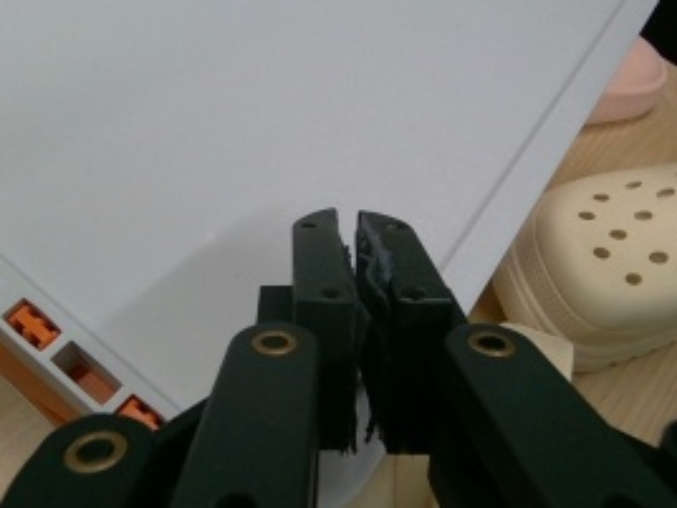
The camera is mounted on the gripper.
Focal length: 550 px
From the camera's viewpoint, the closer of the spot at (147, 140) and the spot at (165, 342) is the spot at (165, 342).
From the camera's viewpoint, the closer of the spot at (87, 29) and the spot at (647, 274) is the spot at (87, 29).
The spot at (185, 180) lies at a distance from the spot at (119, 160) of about 15 mm.
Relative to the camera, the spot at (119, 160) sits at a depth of 117 mm.
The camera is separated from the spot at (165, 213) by 115 mm.
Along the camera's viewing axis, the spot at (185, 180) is 121 mm out.
